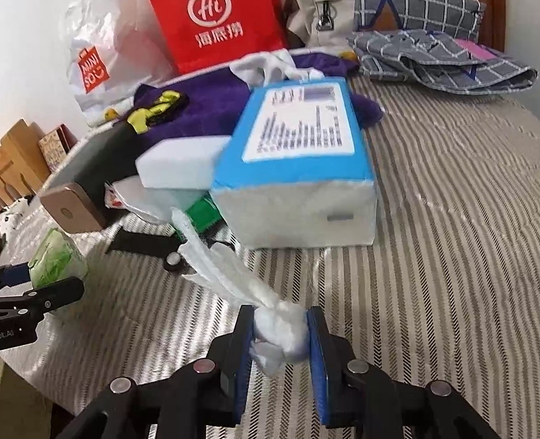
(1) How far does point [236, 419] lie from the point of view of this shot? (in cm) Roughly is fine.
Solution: about 6 cm
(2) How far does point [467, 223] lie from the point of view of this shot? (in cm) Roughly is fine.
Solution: about 16 cm
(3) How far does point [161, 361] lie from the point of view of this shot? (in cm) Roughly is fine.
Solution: about 15 cm
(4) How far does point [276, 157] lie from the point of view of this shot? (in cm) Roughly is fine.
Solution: about 15 cm
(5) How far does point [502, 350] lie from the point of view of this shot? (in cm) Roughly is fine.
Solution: about 10 cm
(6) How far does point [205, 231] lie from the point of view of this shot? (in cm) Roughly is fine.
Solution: about 21 cm
